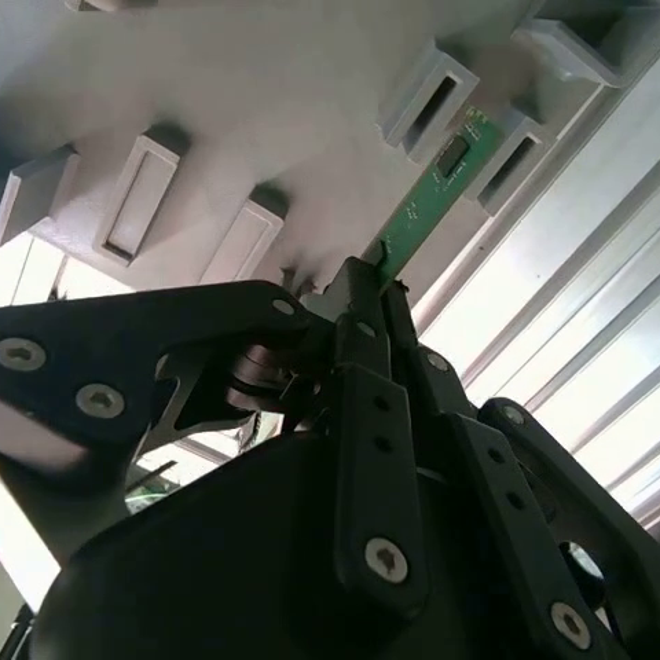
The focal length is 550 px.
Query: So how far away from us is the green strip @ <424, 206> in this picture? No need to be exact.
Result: The z-distance from the camera to the green strip @ <424, 206> is 16 centimetres.
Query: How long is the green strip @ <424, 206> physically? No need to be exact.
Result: Measured along its longest side, the green strip @ <424, 206> is about 5 centimetres.
